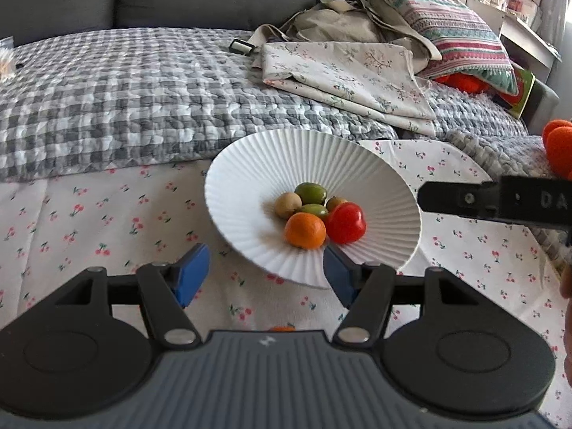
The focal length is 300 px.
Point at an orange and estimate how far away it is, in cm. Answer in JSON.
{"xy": [304, 229], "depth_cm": 24.2}
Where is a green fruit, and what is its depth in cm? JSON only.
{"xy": [310, 192], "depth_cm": 29.8}
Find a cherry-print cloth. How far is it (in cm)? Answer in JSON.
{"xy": [23, 240], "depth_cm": 22.3}
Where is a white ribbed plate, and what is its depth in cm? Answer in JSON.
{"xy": [265, 165], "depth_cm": 32.8}
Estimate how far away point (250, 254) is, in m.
0.22
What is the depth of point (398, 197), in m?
0.30
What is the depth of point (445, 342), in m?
0.05
